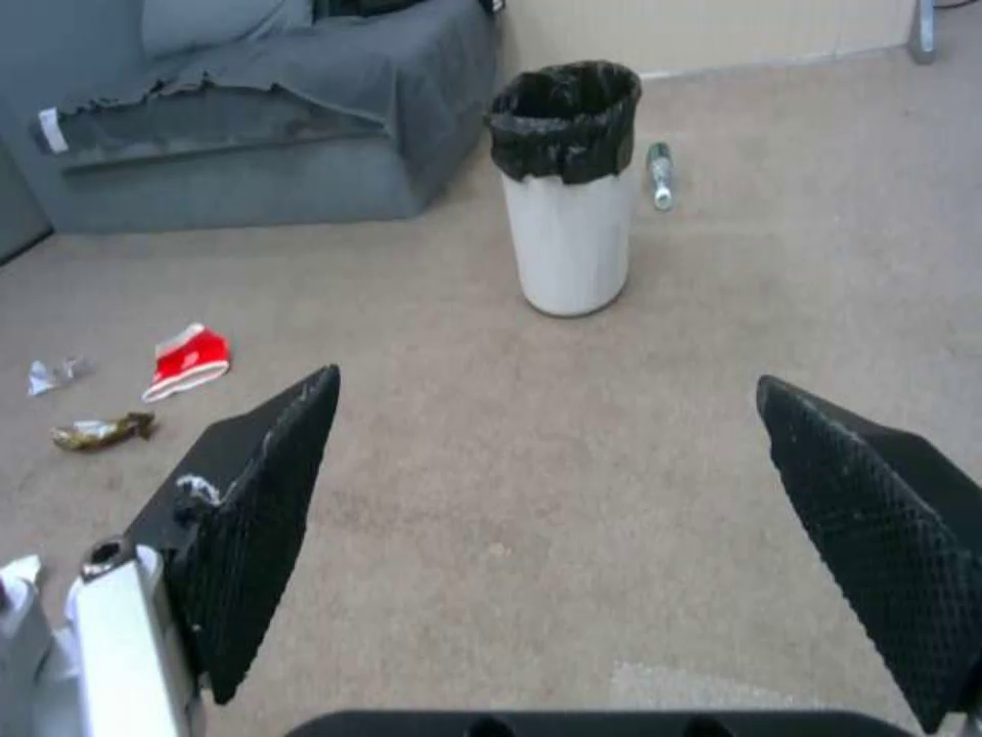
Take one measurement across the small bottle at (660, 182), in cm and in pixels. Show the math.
Real span ~ 14.0 cm
Edges: (660, 142), (660, 210)
Span in the image = 210 - 142 = 68 px
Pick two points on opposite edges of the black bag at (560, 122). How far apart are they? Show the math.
Real span ~ 21.8 cm
Edges: (487, 122), (633, 122)
Span in the image = 633 - 487 = 146 px
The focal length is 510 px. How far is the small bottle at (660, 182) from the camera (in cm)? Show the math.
Depth = focal length * real span / span in the image = 510 * 14.0 / 68 = 105.0 cm
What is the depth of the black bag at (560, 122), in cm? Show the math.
Depth = focal length * real span / span in the image = 510 * 21.8 / 146 = 76.2 cm
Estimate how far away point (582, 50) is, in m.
1.653
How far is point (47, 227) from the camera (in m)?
1.731
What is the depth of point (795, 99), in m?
1.290
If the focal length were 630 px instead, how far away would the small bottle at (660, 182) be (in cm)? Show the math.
Depth = focal length * real span / span in the image = 630 * 14.0 / 68 = 129.7 cm
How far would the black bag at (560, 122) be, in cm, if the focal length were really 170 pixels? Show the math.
Depth = focal length * real span / span in the image = 170 * 21.8 / 146 = 25.4 cm
